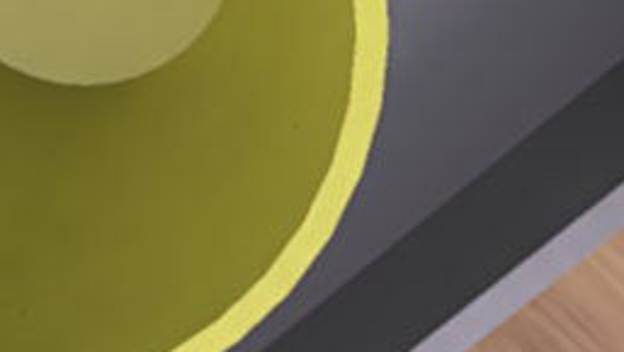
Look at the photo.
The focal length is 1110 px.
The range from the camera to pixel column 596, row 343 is 22cm.
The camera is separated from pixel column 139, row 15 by 19cm.
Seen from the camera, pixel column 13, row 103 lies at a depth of 18cm.
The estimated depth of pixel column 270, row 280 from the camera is 12cm.
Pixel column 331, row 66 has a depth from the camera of 12cm.
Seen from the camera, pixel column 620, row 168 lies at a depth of 17cm.
